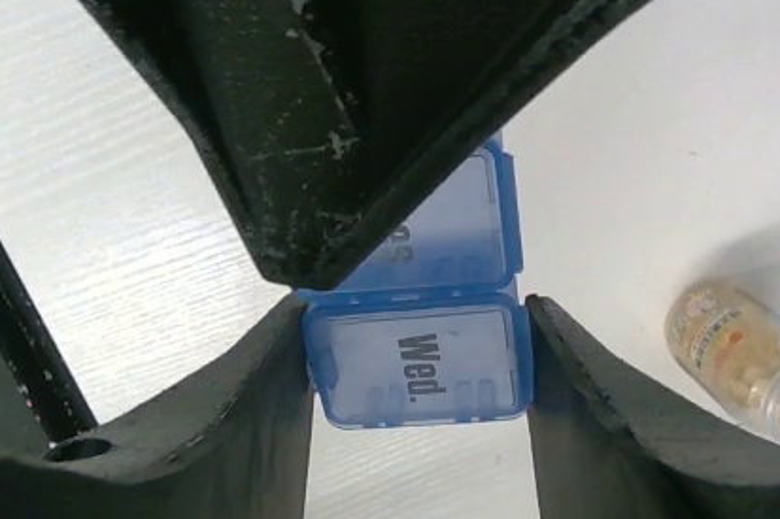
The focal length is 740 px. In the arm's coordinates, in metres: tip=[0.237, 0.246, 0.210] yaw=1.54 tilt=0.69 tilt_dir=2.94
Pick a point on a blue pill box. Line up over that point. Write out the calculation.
Blue pill box: at (416, 361)
Where the gripper would land: (422, 309)
Error right in the image ≈ -0.003 m
Error up in the image ≈ -0.003 m
Image right, in the arm's axes = (cos(yaw), sin(yaw)) = (cos(1.54), sin(1.54)) = (0.031, 1.000)
Image up, in the arm's axes = (-sin(yaw), cos(yaw)) = (-1.000, 0.031)
Move = error right × image right + error up × image up = -0.003 × (0.031, 1.000) + (-0.003) × (-1.000, 0.031) = (0.003, -0.003) m
New position = tip + move = (0.237, 0.246) + (0.003, -0.003) = (0.240, 0.243) m
Length of the move = √(0.003² + (-0.003)²) = 0.004 m
Lined up to begin with (within 0.02 m)? 0.004 < 0.02, so yes
